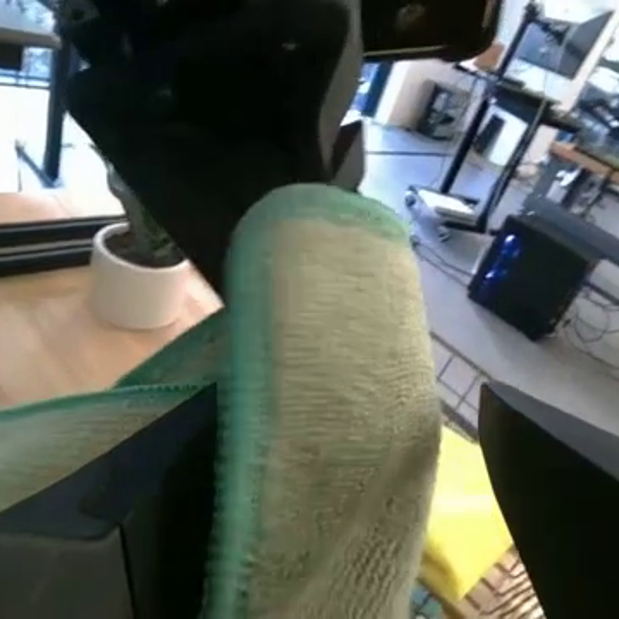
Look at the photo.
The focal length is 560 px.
how far should the hand go to the side and up or down to be in front of the hanging sage towel at 325,379
Answer: Left 0.8cm and up 1.4cm.
